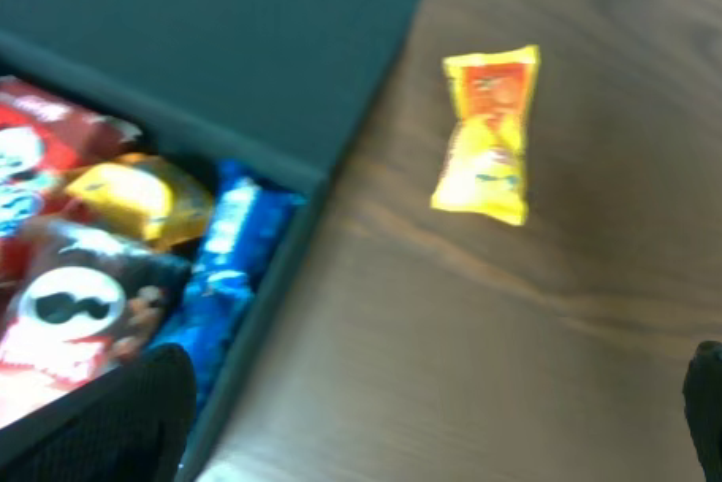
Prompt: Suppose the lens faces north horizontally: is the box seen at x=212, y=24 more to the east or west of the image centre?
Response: west

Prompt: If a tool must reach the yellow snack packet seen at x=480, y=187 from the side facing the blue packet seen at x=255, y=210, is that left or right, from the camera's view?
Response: left

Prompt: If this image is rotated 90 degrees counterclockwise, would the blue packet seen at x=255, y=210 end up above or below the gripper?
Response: below

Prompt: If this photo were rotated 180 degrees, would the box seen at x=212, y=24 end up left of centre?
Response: no

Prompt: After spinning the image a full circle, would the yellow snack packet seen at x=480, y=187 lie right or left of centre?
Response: right

